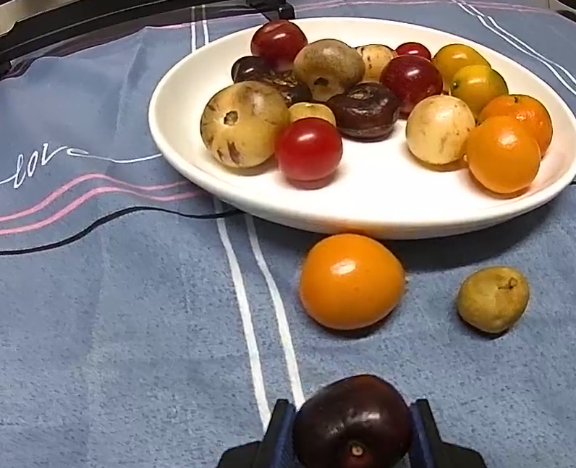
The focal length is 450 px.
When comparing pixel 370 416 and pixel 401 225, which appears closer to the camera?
pixel 370 416

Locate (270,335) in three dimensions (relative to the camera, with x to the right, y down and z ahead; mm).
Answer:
(-7, 37, 163)

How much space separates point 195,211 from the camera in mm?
216

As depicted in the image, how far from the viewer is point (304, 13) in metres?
0.452

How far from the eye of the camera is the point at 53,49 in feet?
1.492

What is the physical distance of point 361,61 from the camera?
10.17 inches

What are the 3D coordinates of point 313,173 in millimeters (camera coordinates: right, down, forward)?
(12, -29, 208)

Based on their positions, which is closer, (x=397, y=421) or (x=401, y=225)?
(x=397, y=421)

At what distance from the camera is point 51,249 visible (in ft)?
0.673

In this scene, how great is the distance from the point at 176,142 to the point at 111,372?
121 mm

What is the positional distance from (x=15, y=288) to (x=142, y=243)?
71 mm

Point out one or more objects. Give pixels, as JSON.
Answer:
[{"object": "smooth white oval plate", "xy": [393, 206]}]

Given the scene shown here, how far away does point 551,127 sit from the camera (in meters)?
0.217

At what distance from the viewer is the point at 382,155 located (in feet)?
0.782

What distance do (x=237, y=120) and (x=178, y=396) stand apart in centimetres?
12.9

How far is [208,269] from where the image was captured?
0.593 feet

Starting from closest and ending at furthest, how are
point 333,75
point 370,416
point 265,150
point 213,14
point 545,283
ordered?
point 370,416, point 545,283, point 265,150, point 333,75, point 213,14

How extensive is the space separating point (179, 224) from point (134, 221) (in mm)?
24
